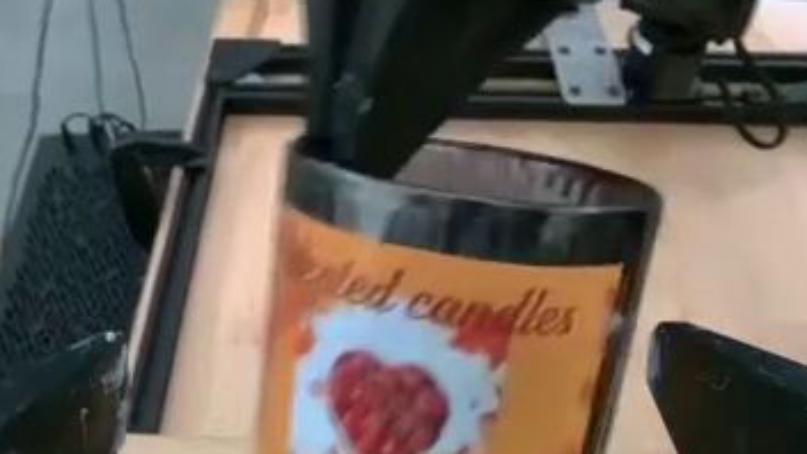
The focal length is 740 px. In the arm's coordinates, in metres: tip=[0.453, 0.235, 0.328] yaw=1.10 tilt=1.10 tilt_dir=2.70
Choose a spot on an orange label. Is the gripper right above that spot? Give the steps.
Orange label: at (434, 349)
Where the gripper would land: (383, 438)
Gap right in the picture ~ 0.009 m
Gap up in the picture ~ 0.009 m
Picture right, in the arm's axes = (cos(yaw), sin(yaw)) = (cos(1.10), sin(1.10)) = (0.454, 0.891)
Picture up, in the arm's axes = (-sin(yaw), cos(yaw)) = (-0.891, 0.454)
Move = gap right * picture right + gap up * picture up = 0.009 * (0.454, 0.891) + 0.009 * (-0.891, 0.454) = (-0.004, 0.012) m
New position = tip + move = (0.453, 0.235) + (-0.004, 0.012) = (0.449, 0.247) m
Distance to move = sqrt((-0.004)**2 + 0.012**2) = 0.013 m
Lined up (within 0.02 m)? 0.013 < 0.02, so yes
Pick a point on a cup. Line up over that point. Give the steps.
Cup: at (459, 269)
Where the gripper would land: (383, 438)
Gap right in the picture ~ 0.013 m
Gap up in the picture ~ 0.017 m
Picture right, in the arm's axes = (cos(yaw), sin(yaw)) = (cos(1.10), sin(1.10)) = (0.454, 0.891)
Picture up, in the arm's axes = (-sin(yaw), cos(yaw)) = (-0.891, 0.454)
Move = gap right * picture right + gap up * picture up = 0.013 * (0.454, 0.891) + 0.017 * (-0.891, 0.454) = (-0.009, 0.019) m
New position = tip + move = (0.453, 0.235) + (-0.009, 0.019) = (0.444, 0.254) m
Distance to move = sqrt((-0.009)**2 + 0.019**2) = 0.021 m
Lined up to begin with (within 0.02 m)? 0.021 >= 0.02, so no
